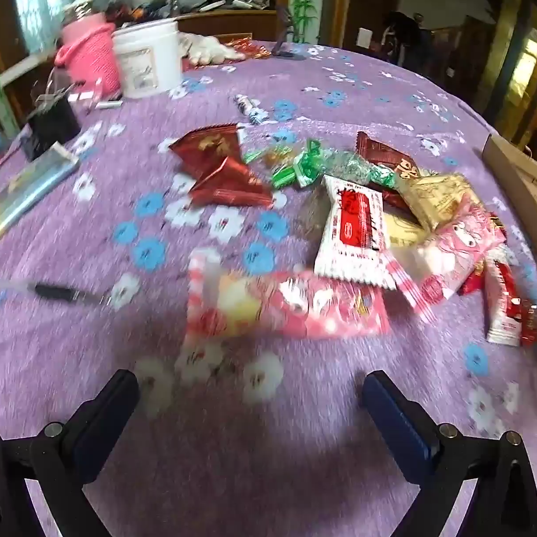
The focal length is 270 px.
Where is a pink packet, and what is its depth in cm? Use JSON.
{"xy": [229, 304], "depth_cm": 11.7}
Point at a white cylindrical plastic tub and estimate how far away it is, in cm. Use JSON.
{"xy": [161, 71], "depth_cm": 23.7}
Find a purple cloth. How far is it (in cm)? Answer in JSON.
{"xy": [249, 451], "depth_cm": 9.9}
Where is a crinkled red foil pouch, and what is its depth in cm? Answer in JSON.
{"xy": [229, 183], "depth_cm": 14.8}
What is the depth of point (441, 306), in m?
0.132
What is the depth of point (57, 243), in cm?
14.7
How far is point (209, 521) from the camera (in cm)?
8.3
